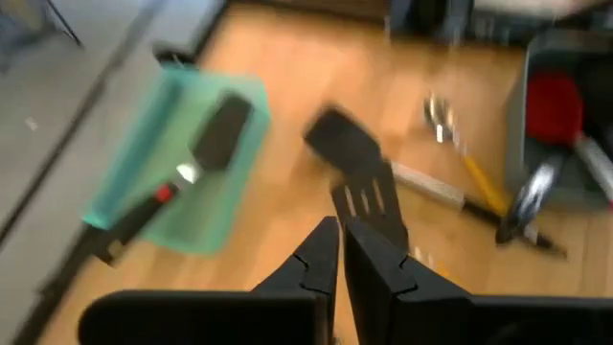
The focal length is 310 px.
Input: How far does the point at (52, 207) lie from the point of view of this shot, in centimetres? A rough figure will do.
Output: 156 centimetres
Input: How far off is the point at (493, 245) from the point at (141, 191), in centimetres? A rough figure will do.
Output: 50 centimetres
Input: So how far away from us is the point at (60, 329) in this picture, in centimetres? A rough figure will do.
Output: 42 centimetres
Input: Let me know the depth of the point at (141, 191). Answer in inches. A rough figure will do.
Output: 19 inches
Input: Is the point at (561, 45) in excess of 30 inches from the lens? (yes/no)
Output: no
